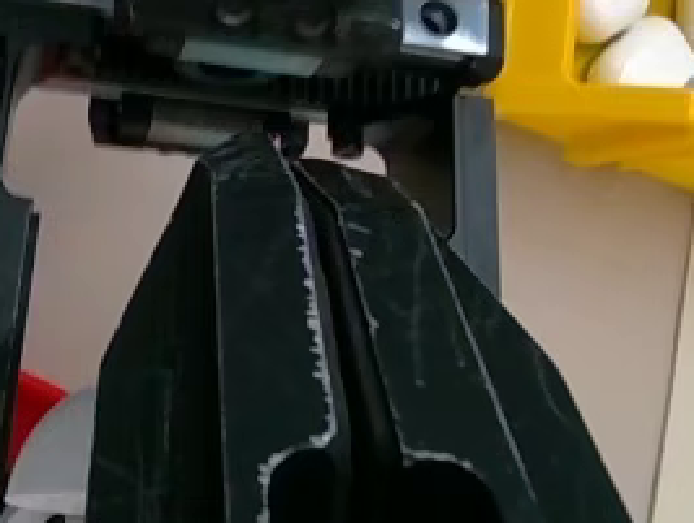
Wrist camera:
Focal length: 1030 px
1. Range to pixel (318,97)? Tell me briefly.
15.1 centimetres.
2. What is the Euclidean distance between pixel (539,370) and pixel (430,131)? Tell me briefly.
Around 8.8 centimetres.
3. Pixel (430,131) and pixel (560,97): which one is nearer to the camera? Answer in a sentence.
Pixel (430,131) is nearer the lens.
